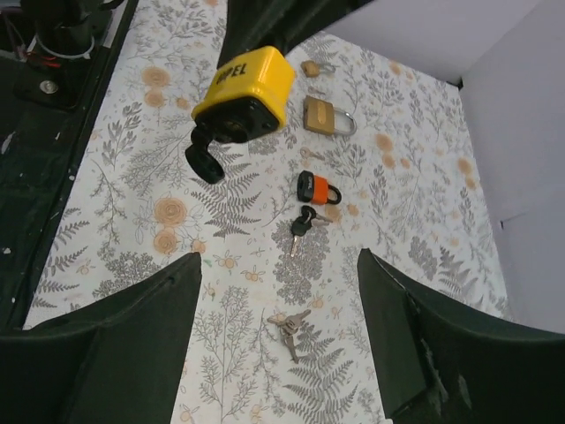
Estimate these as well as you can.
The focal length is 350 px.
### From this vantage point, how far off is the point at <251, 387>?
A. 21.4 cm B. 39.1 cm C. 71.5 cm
B

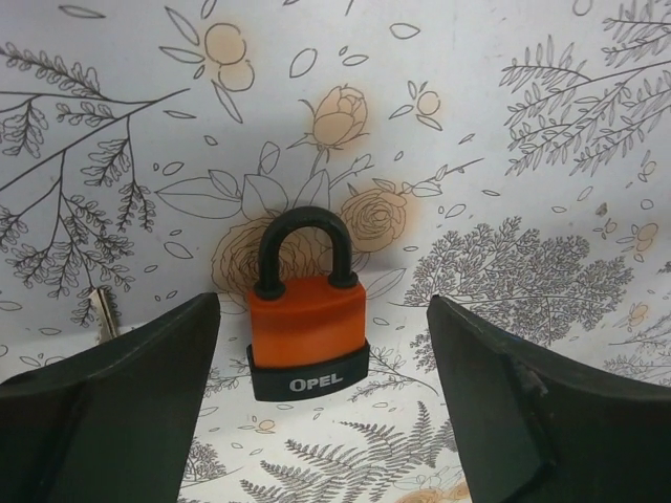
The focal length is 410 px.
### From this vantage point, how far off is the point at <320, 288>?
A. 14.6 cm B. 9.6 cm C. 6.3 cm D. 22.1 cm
A

